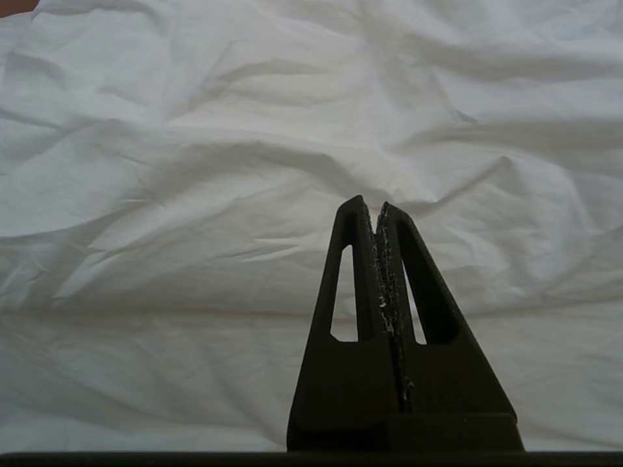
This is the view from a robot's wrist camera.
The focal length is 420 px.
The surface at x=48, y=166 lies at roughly 25.6 centimeters from the camera.
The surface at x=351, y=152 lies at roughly 28.3 centimeters from the camera.
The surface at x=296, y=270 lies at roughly 29.6 centimeters from the camera.
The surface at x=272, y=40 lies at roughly 28.4 centimeters from the camera.
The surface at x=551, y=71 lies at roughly 25.9 centimeters from the camera.
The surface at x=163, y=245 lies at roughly 27.2 centimeters from the camera.
